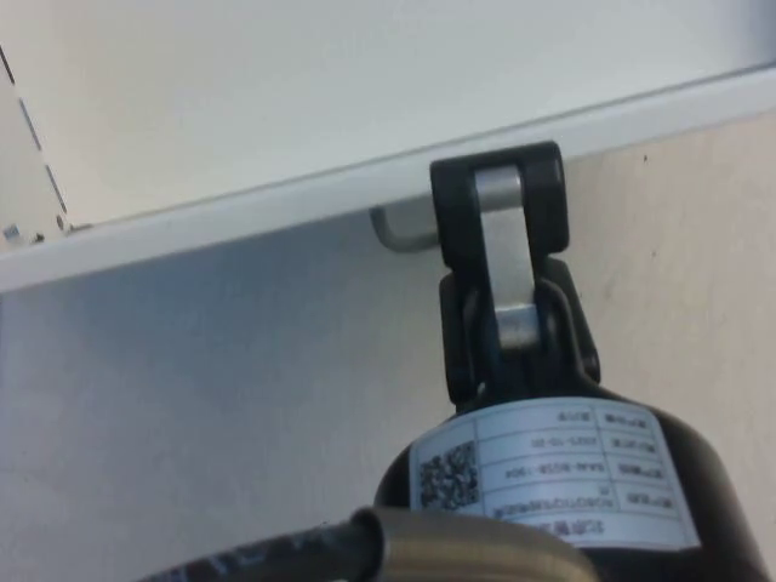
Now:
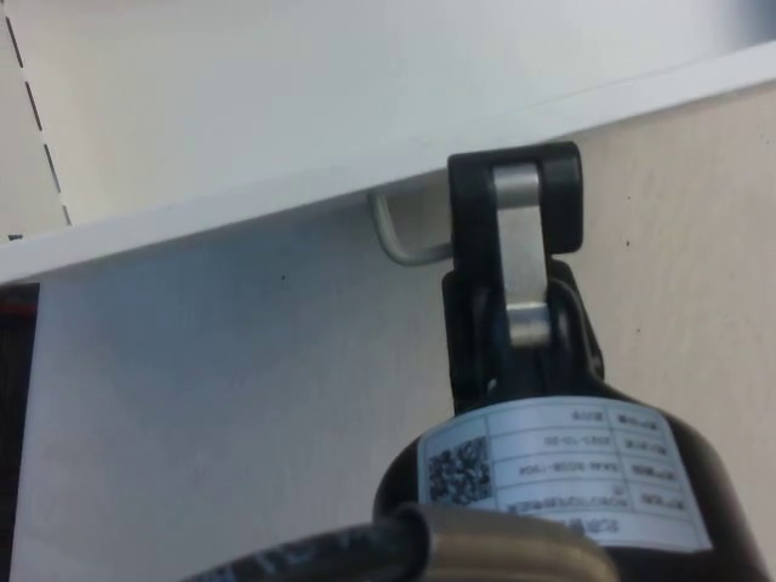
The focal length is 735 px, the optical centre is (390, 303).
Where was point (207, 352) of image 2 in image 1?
[189, 278]
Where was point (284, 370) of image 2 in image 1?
[272, 297]
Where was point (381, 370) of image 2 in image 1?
[376, 298]
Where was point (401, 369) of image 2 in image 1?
[398, 296]
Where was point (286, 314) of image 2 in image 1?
[273, 237]
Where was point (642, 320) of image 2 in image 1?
[658, 243]
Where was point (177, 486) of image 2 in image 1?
[160, 420]
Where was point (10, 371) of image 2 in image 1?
out of view
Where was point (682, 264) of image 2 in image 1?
[703, 182]
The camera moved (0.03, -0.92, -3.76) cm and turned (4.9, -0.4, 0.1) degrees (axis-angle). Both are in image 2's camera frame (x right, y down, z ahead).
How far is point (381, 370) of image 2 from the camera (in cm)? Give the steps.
Match in image 1: (376, 298)
Lens distortion: small
Corrected for the turn = (376, 298) rotated by (-4.9, 0.4, -0.1) degrees = (381, 361)
Shift in y = 361 - 370 = -9 px, too small to triangulate
Estimated depth ~ 52.2 cm
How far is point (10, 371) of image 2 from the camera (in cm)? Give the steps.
Match in image 1: out of view, so can't triangulate
Estimated depth ~ 136.1 cm
